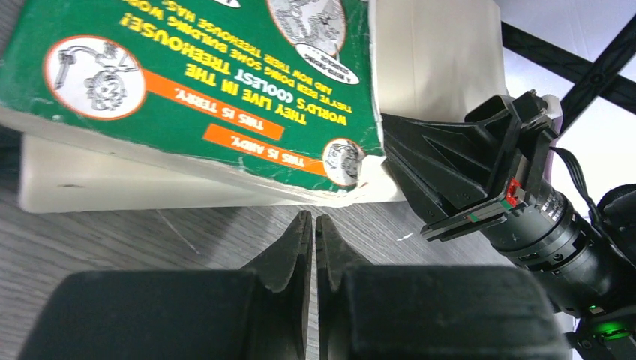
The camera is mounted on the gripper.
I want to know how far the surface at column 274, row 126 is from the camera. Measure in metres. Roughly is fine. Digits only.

0.12

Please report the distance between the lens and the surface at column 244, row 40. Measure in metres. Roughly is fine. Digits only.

0.12

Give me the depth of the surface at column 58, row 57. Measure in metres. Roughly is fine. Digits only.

0.08

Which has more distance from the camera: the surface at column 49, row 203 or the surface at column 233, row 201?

surface at column 233, row 201

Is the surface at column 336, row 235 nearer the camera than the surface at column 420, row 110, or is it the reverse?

surface at column 336, row 235

